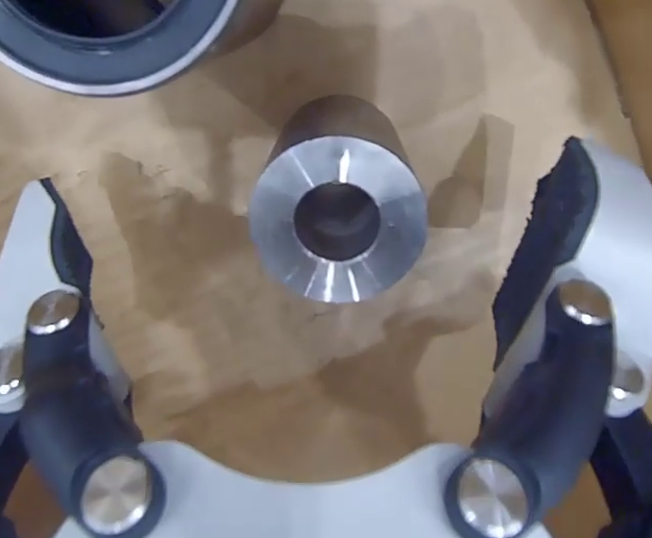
is point <255, 441> behind the small metal sleeve near <335, 228> depth-wise
(Y/N)

Y

is point <143, 82> closer than 7 inches to the camera
(Y/N)

Y

What's the difference between how far point <73, 257> is and how far point <550, 481> is from the camera, in inches?

1.1 inches

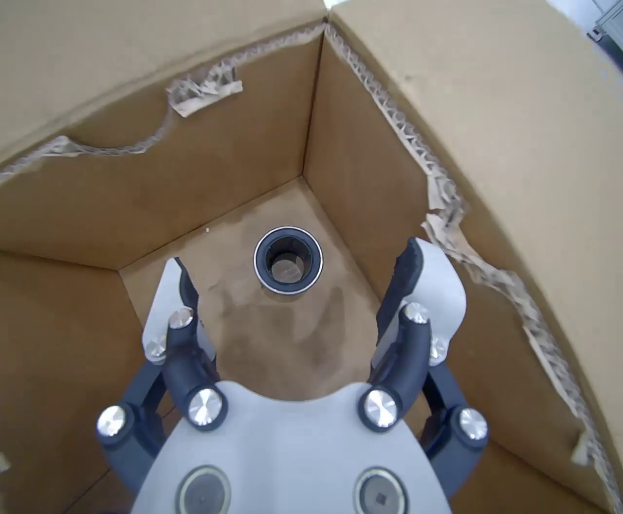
is point <451, 135> behind the short black silver-rimmed tube near <288, 266> depth-wise
(Y/N)

N

is point <210, 60> closer than 7.4 inches to the camera
(Y/N)

Y

